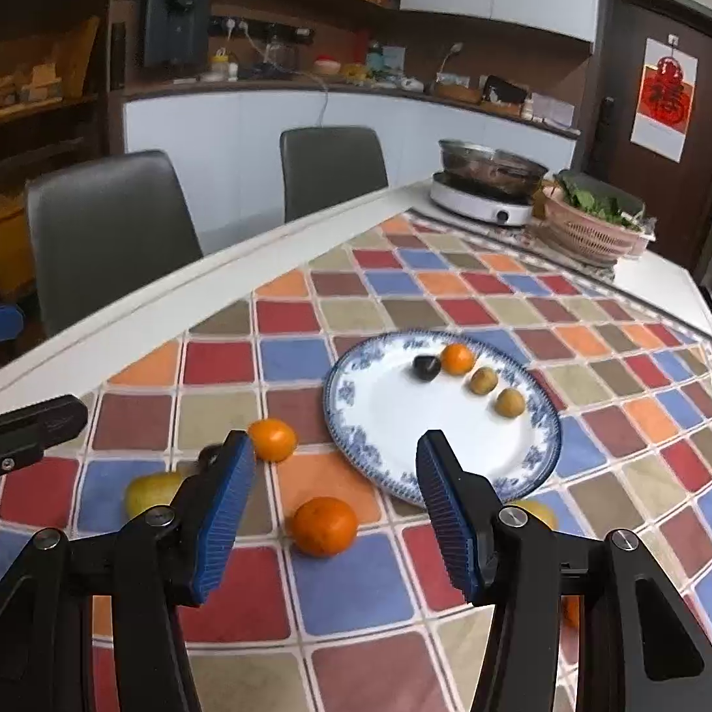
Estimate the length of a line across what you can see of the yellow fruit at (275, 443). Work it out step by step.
Real size: about 3.3 cm
Opposite edges: (266, 418), (281, 460)
Apparent size = sqrt((281 - 266)^2 + (460 - 418)^2) = 45 px
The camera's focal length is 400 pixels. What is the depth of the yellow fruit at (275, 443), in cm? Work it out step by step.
Depth = focal length * real size / apparent size = 400 * 3.3 / 45 = 29.3 cm
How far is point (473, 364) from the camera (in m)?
0.379
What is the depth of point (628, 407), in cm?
36.5
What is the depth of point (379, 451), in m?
0.297
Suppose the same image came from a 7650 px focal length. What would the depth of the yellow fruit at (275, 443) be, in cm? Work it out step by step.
Depth = focal length * real size / apparent size = 7650 * 3.3 / 45 = 561.0 cm
